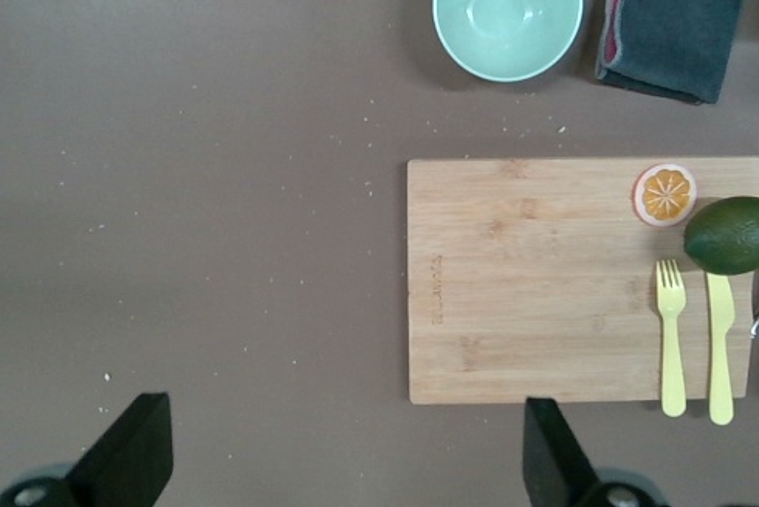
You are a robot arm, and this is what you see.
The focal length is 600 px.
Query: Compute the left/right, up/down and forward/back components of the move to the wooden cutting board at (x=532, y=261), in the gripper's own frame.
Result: 5.6 inches to the right, 1.9 inches down, 15.2 inches forward
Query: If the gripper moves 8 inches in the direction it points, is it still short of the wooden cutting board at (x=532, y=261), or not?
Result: Yes
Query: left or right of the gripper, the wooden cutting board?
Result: Right
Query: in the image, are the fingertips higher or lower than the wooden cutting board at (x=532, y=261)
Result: Lower
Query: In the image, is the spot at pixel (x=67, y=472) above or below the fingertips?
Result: Below
